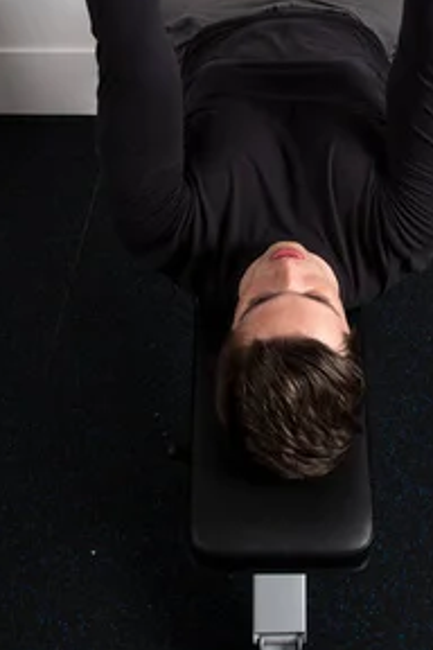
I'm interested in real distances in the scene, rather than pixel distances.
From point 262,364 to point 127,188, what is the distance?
10.4 inches

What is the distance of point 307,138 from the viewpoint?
1220 millimetres

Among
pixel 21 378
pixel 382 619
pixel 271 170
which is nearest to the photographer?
pixel 271 170

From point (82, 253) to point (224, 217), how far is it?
732mm

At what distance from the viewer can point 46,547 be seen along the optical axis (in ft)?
4.92

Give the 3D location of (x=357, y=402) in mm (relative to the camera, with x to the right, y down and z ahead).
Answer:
(141, 77, 1029)

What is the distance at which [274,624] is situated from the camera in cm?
123

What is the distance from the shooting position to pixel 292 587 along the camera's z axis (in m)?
1.19

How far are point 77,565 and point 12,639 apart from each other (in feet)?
0.41

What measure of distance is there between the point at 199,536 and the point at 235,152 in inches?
17.2

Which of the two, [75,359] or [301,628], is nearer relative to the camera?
[301,628]

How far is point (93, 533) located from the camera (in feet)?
4.95

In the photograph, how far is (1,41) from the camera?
2.04 metres

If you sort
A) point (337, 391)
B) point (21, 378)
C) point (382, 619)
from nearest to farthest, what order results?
point (337, 391)
point (382, 619)
point (21, 378)

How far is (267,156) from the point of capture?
47.5 inches

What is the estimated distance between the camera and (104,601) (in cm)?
145

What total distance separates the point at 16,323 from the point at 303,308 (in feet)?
2.83

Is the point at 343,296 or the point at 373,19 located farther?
the point at 373,19

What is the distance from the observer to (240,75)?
1.35 meters

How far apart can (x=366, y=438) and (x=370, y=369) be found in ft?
1.70

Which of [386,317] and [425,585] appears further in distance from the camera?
[386,317]

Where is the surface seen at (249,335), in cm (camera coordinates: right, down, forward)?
(3, 1, 102)

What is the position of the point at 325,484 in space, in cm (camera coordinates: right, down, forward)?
(12, 17, 110)
